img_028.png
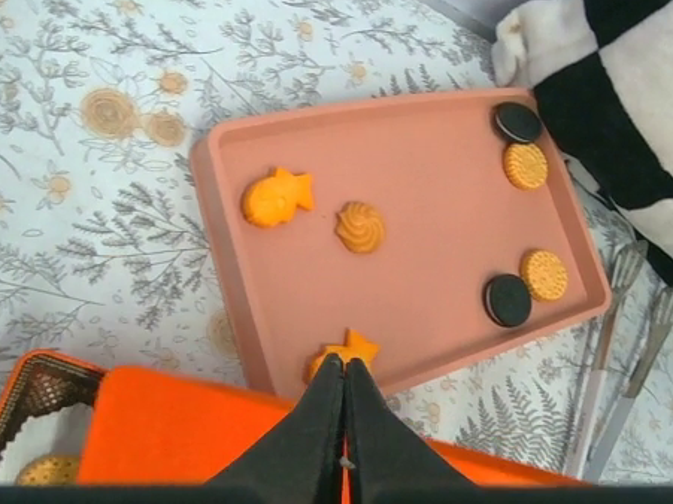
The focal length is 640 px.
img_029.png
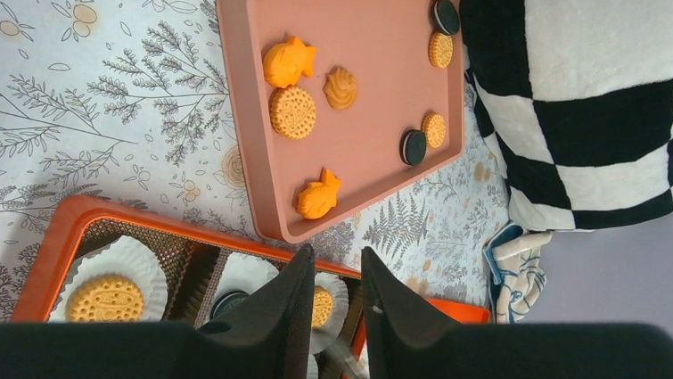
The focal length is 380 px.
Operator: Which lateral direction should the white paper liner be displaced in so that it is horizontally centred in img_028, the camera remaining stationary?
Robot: Right.
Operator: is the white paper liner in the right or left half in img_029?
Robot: Left.
